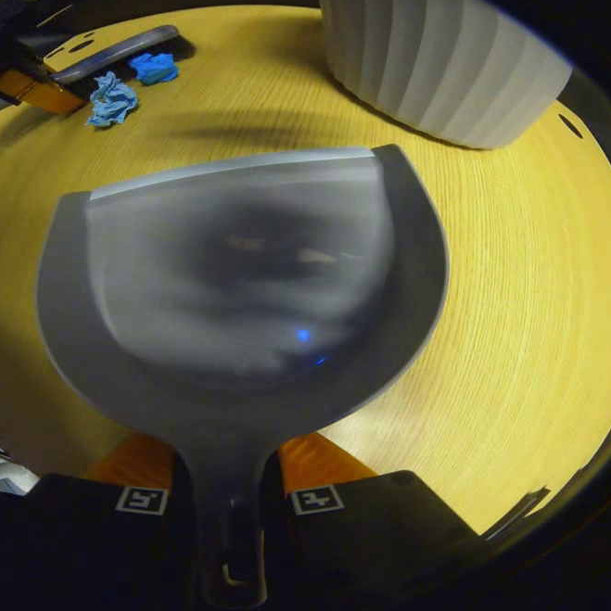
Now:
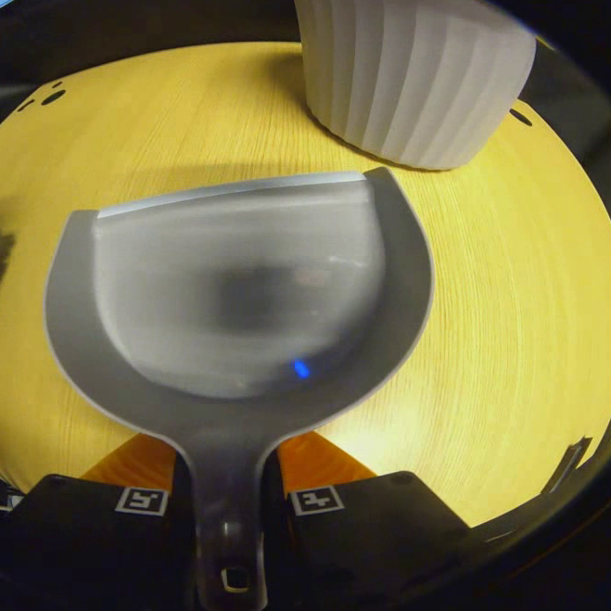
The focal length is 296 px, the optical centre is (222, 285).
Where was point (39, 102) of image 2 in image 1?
[67, 50]
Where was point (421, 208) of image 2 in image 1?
[437, 186]
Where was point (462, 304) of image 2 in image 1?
[459, 306]
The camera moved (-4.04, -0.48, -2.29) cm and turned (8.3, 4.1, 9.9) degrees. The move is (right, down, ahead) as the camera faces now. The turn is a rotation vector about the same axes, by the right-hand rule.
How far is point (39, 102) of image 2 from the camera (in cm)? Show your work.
Same point in image 1: (67, 50)
Lens distortion: too large to triangulate
Estimated depth ≈ 37.3 cm
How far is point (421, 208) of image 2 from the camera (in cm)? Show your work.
Same point in image 1: (437, 186)
Lens distortion: too large to triangulate
Estimated depth ≈ 17.1 cm
